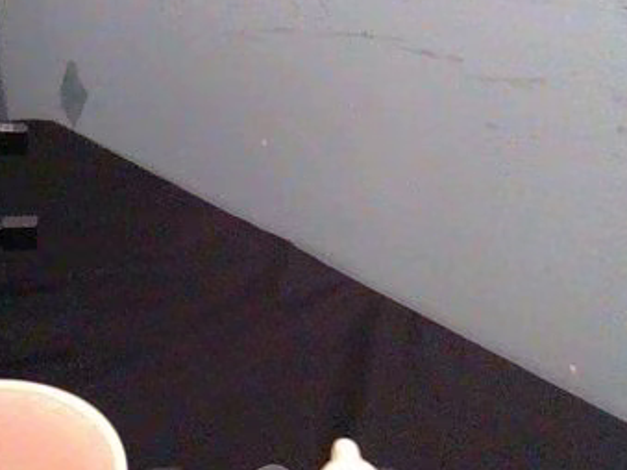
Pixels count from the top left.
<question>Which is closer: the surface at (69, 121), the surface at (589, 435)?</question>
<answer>the surface at (589, 435)</answer>
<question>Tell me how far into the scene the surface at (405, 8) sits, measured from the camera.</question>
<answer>0.472 meters</answer>
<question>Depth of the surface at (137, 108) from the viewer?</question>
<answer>0.734 meters</answer>
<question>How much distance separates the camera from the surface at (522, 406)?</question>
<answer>0.428 meters</answer>
